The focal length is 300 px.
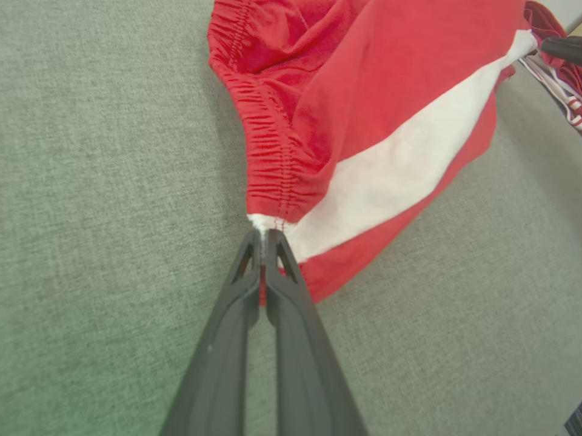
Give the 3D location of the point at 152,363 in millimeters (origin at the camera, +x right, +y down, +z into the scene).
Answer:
(-46, 49, 91)

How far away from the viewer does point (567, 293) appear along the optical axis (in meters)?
0.20

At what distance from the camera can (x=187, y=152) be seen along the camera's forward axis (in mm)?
128

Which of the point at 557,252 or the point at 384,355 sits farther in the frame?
the point at 557,252

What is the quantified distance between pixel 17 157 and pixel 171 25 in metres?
0.12

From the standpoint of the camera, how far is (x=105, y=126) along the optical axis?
118 millimetres

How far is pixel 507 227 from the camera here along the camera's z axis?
0.659 feet

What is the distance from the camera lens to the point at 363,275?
14.0 centimetres

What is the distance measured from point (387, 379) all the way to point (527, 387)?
9.3cm

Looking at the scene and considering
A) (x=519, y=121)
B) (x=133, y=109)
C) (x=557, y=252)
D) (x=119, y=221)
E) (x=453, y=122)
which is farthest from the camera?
(x=519, y=121)

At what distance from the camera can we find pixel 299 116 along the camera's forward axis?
12.9cm

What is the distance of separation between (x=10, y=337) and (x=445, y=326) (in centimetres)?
18.0

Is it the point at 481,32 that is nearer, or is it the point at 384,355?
the point at 384,355

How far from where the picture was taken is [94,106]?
0.394ft

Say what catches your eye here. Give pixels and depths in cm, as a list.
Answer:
- shorts (374, 91): 14.8 cm
- waistband (271, 139): 12.0 cm

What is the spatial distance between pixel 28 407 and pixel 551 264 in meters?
0.29

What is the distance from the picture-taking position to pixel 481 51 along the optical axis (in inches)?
6.79

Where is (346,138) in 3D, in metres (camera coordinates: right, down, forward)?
(0.025, -0.037, 0.139)
